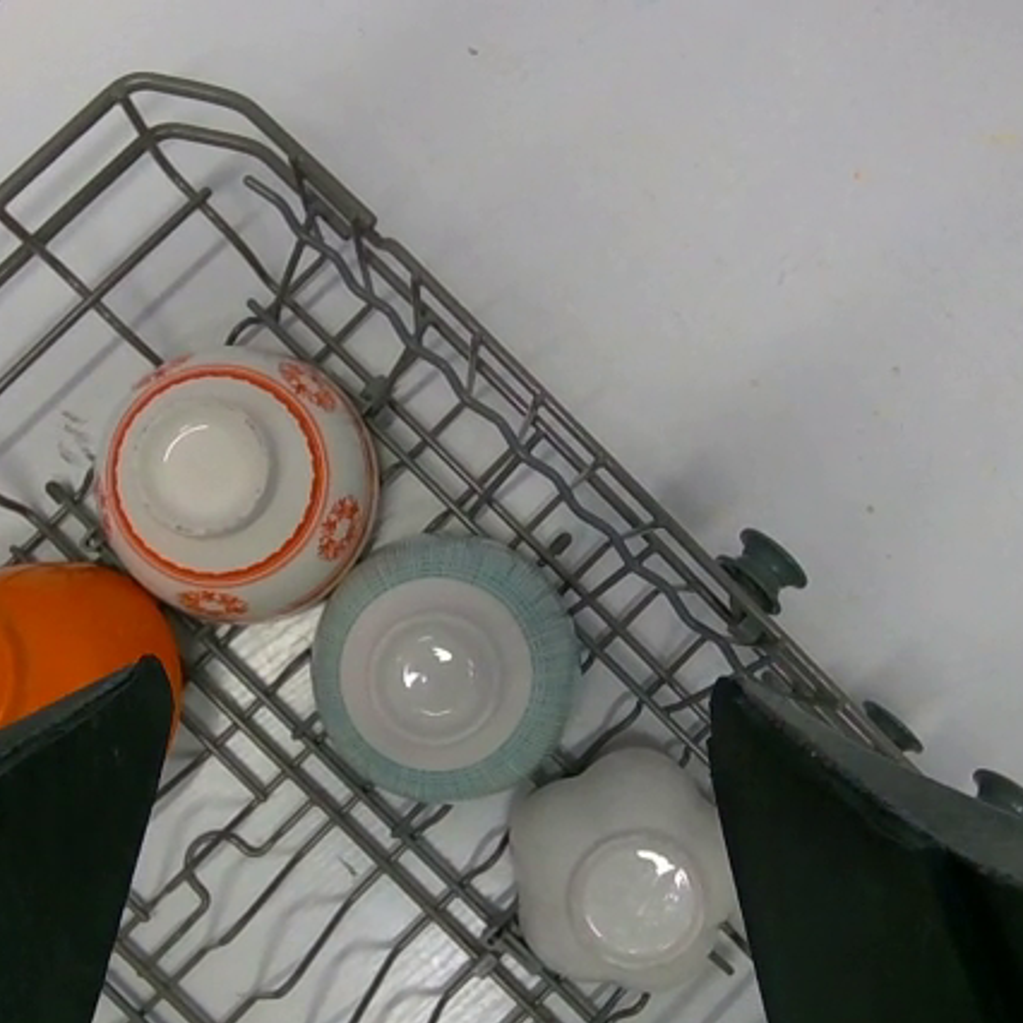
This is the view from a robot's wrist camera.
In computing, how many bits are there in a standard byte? A standard byte has eight bits.
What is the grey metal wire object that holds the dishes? A dish rack
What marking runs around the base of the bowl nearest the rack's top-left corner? A red-orange ring runs around its base.
Calculate the distance from the white round bowl located at (623, 865) to the red-patterned bowl located at (234, 481). Answer in mm. 203 mm
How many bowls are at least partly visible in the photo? Four bowls
Could you tell me how far apart the pale green bowl located at (443, 666) and the orange bowl located at (10, 673) really are? Answer in mm. 148 mm
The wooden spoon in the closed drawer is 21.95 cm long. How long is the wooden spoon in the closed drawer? The wooden spoon is 21.95 cm long.
To grasp the pale green bowl located at (443, 666), what opening width is needed? Answer in mm. 105 mm
